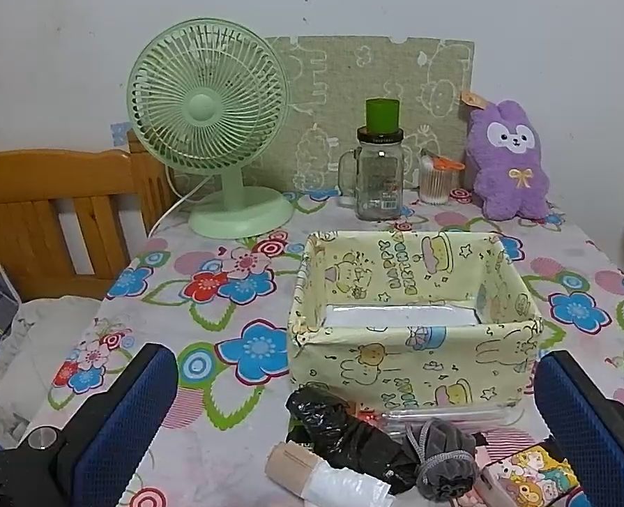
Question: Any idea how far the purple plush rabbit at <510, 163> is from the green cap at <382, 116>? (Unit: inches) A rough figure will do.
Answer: Around 9 inches.

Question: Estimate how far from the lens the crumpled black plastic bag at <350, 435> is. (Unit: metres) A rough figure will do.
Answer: Around 0.27 metres.

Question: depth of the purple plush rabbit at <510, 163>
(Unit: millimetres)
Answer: Around 639 millimetres.

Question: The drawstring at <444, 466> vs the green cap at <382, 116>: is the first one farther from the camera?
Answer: No.

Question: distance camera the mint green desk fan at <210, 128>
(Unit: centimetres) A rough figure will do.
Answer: Around 52 centimetres.

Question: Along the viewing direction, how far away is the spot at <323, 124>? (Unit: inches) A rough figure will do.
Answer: Around 29 inches.

